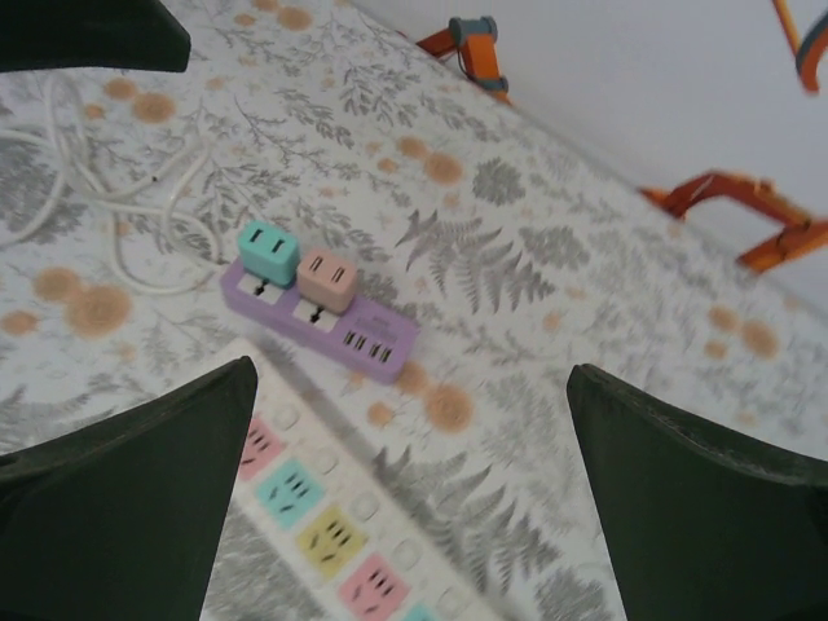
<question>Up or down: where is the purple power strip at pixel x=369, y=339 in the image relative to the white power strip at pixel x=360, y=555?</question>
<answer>up</answer>
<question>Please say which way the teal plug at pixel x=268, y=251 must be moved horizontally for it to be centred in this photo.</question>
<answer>right</answer>
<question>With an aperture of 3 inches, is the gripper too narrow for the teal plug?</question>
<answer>no</answer>
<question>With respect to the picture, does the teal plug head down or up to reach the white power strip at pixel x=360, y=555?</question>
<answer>down</answer>
